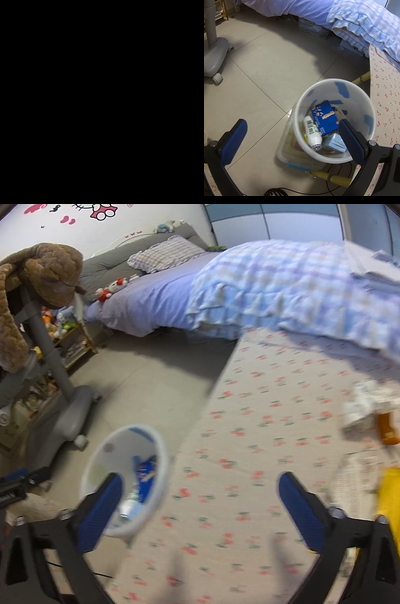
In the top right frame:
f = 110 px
the blue snack box near (324, 115) camera depth ... 30.0 centimetres
line length the blue snack box near (324, 115) to the white trash bin near (336, 88) ... 8.4 centimetres
the pale blue carton near (334, 143) ↔ the point at (361, 73) distance ... 68.3 centimetres
the white trash bin near (336, 88) depth value ... 26.9 centimetres
distance from camera to the white bottle near (311, 132) ... 27.7 centimetres
camera range to the point at (271, 35) ... 76.0 centimetres
the pale blue carton near (334, 143) depth from viewpoint ... 23.4 centimetres
estimated 3D distance, the white bottle near (311, 132) to the point at (271, 35) ... 81.8 centimetres
